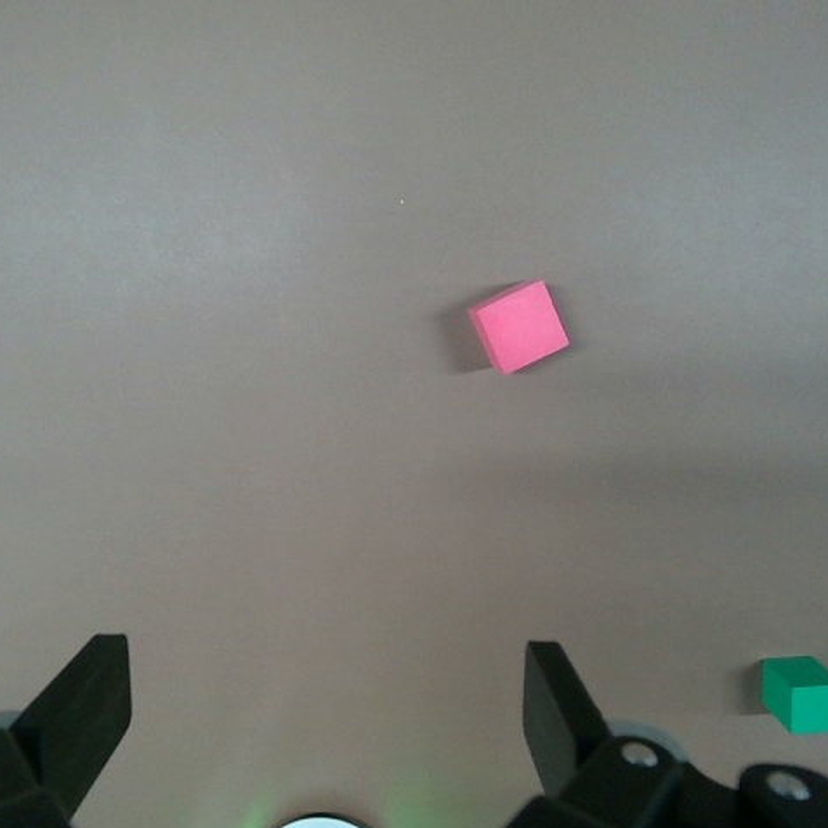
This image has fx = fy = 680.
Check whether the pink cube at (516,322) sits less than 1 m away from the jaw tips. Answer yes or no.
Yes.
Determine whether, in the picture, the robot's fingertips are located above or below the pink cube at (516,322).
Below.
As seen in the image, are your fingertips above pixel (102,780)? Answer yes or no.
Yes.
